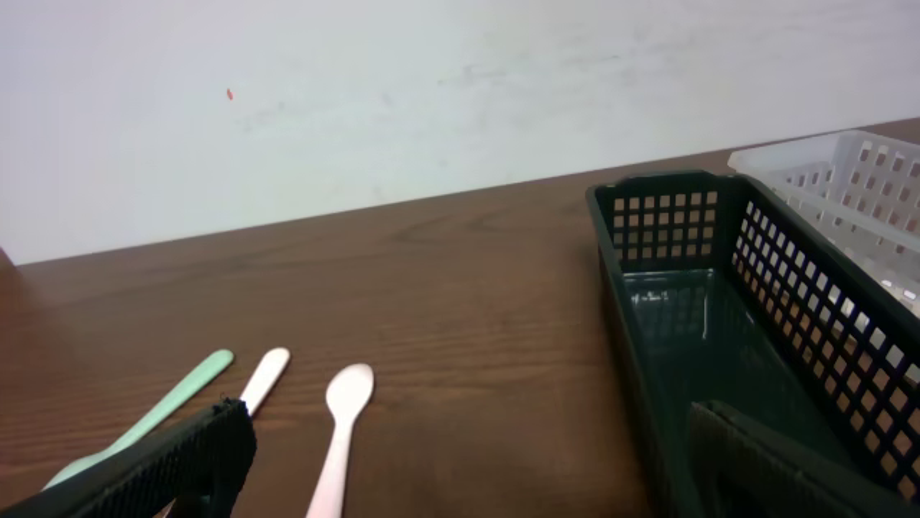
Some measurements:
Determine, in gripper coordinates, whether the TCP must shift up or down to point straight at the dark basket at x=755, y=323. down
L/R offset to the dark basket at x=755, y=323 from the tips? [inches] right: 8.4 inches
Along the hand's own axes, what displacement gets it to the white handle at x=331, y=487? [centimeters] left: 7.7 centimeters, then down: 16.8 centimeters, then forward: 11.6 centimeters
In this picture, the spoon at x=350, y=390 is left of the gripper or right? left
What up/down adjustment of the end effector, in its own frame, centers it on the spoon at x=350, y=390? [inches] down: 6.3 inches
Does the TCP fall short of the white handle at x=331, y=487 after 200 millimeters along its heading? no
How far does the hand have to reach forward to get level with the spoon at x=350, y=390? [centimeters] 18.8 centimeters
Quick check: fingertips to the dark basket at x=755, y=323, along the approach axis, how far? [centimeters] 21.2 centimeters
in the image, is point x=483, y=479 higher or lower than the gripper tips lower
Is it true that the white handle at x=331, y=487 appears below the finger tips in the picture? yes
